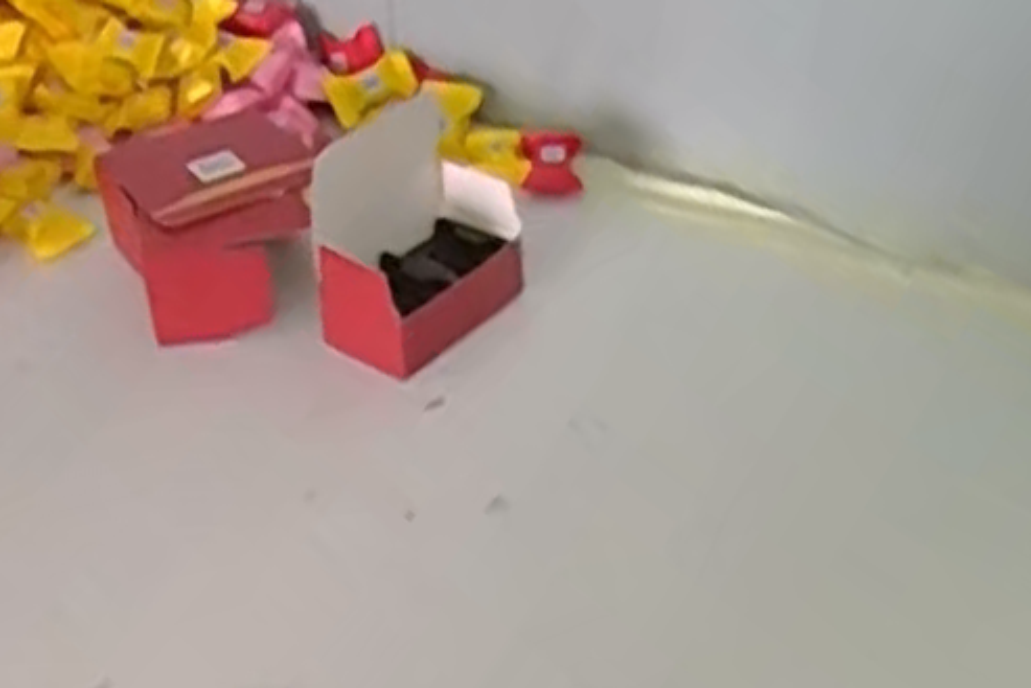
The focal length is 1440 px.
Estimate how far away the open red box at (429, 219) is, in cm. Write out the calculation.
Endpoints: (416, 96), (416, 373)
Real size ≈ 13.5 cm
Size in the image = 373 − 96 = 277 px
Depth = focal length × real size ÷ size in the image = 1440 × 13.5 ÷ 277 = 70.2 cm
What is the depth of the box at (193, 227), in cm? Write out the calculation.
Endpoints: (202, 120), (202, 342)
Real size ≈ 11.6 cm
Size in the image = 342 − 120 = 222 px
Depth = focal length × real size ÷ size in the image = 1440 × 11.6 ÷ 222 = 75.2 cm
